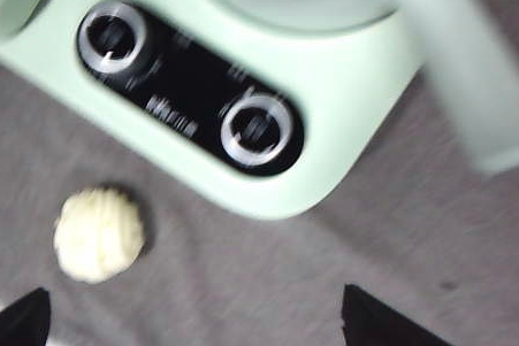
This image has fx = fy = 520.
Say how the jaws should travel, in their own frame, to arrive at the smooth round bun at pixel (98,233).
Left by 0.058 metres; down by 0.068 metres; forward by 0.169 metres

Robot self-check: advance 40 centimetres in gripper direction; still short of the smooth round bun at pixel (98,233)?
No

